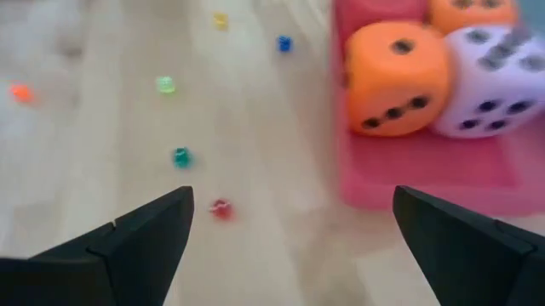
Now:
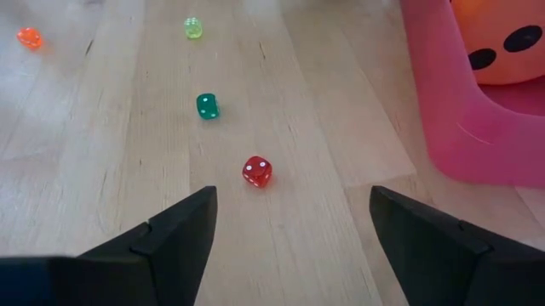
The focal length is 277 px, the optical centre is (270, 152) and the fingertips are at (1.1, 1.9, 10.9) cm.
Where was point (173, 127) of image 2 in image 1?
[155, 176]
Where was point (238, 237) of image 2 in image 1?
[208, 258]
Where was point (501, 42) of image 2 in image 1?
[382, 114]
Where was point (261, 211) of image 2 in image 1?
[224, 238]
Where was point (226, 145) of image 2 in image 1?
[198, 189]
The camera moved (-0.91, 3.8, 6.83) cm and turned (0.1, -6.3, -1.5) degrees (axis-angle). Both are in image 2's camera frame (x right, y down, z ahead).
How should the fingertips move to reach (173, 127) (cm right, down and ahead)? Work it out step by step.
Match in image 1: (155, 176)
Lens distortion: small
With the camera's turn undone = (155, 176) rotated by (-0.1, 6.3, 1.5) degrees = (189, 173)
Parallax in y = 173 - 127 = 46 px
Pixels from centre = 173 - 152 = 21 px
Depth = (focal length * move down - pixels from centre * move ahead) / parallax = (277 * 3.8 - 21 * 6.83) / 46 = (1052.6 - 143.43) / 46 = 909.17 / 46 = 19.8 cm
Right of the camera = (x - centre x) * depth / focal length = (173 - 270) * 19.8 / 277 = -6.9 cm
Down from the camera = (y - centre y) * depth / focal length = (127 - 152) * 19.8 / 277 = -1.8 cm
Offset = (right, down, depth) - fingertips = (-6.9, -1.8, 19.8) - (1.1, 1.9, 10.9) = (-8.0, -3.7, 8.9) cm
Between the fingers? no
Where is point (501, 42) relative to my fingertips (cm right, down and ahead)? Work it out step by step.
Match in image 1: (382, 114)
Lens distortion: small
With the camera's turn undone = (382, 114) rotated by (-0.1, 6.3, 1.5) degrees = (420, 116)
Parallax in x = 420 - 501 = -81 px
Pixels from centre = 420 - 270 = 150 px
Depth = (focal length * move right - pixels from centre * move ahead) / parallax = (277 * (-0.91) - 150 * 6.83) / (-81) = (-252.07 - 1024.5) / (-81) = -1276.57 / (-81) = 15.8 cm
Right of the camera = (x - centre x) * depth / focal length = (501 - 270) * 15.8 / 277 = 13.2 cm
Down from the camera = (y - centre y) * depth / focal length = (42 - 152) * 15.8 / 277 = -6.3 cm
Offset = (right, down, depth) - fingertips = (13.2, -6.3, 15.8) - (1.1, 1.9, 10.9) = (12.1, -8.2, 4.9) cm
Between the fingers? no
